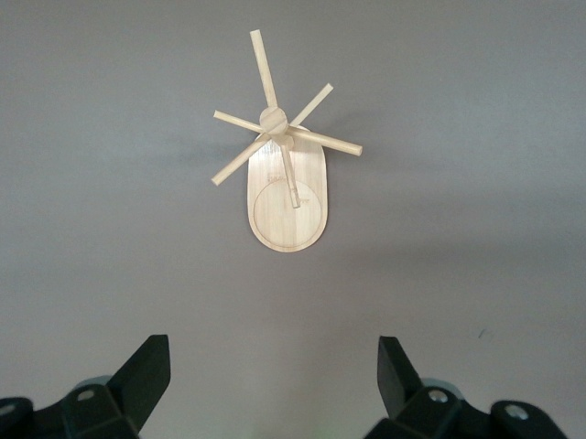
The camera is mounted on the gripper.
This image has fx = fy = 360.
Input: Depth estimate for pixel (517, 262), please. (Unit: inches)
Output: Looks like 25.0 inches.
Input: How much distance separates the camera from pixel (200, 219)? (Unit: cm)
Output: 63.2 centimetres from the camera.
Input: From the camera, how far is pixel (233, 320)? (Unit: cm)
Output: It's about 66.1 centimetres away.
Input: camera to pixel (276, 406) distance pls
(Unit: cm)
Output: About 68.7 centimetres.
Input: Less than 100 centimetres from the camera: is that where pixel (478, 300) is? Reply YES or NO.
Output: YES
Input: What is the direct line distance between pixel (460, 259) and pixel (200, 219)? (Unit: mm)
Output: Best guess: 470 millimetres.
